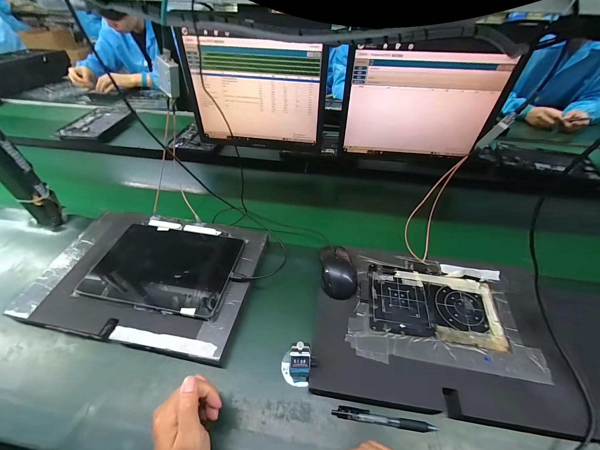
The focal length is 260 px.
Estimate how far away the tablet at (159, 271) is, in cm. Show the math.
Opposite edges: (76, 292), (244, 243)
Actual size ≈ 33.3 cm
Size in the image = √((244 - 76)² + (292 - 243)²) = 175 px
Distance from the camera = focal length × actual size / size in the image = 260 × 33.3 / 175 = 49.5 cm
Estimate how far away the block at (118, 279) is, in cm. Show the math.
Opposite edges: (9, 303), (225, 349)
Actual size ≈ 42.7 cm
Size in the image = √((225 - 9)² + (349 - 303)²) = 221 px
Distance from the camera = focal length × actual size / size in the image = 260 × 42.7 / 221 = 50.2 cm
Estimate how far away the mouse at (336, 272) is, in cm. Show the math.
Opposite edges: (336, 245), (341, 300)
Actual size ≈ 10.2 cm
Size in the image = √((341 - 336)² + (300 - 245)²) = 55 px
Distance from the camera = focal length × actual size / size in the image = 260 × 10.2 / 55 = 48.2 cm
